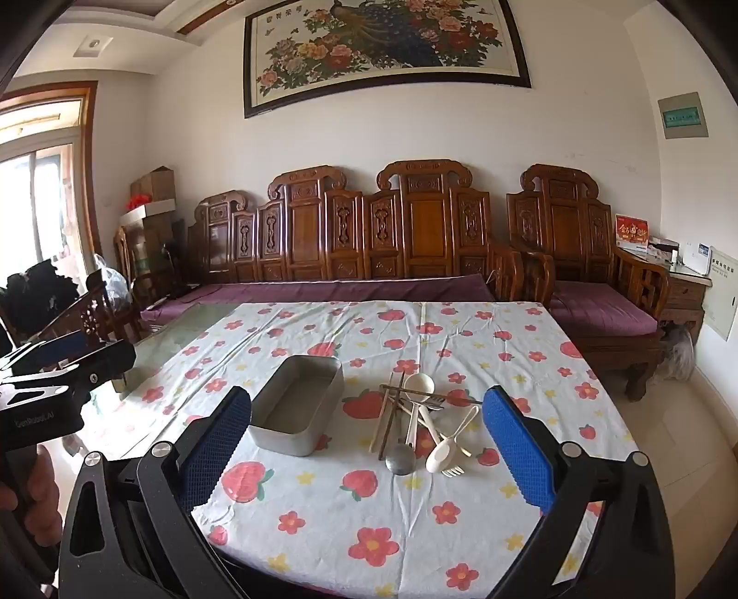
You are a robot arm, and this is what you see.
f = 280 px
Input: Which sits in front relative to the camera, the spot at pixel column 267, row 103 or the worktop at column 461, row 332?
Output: the worktop at column 461, row 332
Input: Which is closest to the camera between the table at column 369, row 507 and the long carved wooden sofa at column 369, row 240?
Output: the table
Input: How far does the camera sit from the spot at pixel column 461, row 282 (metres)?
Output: roughly 1.35 m
